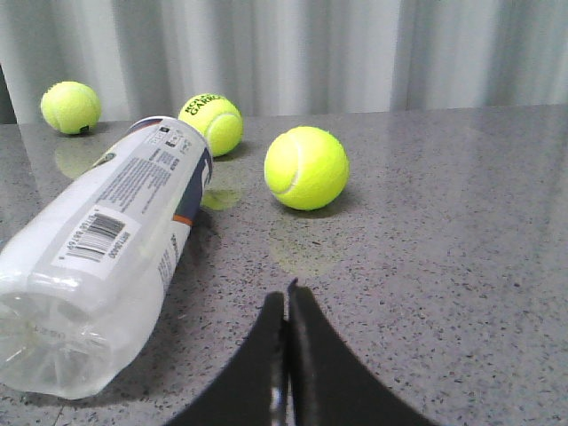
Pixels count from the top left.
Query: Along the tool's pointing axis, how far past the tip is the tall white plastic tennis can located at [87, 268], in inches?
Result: approximately 2.2 in
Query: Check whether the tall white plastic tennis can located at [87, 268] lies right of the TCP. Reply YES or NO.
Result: NO
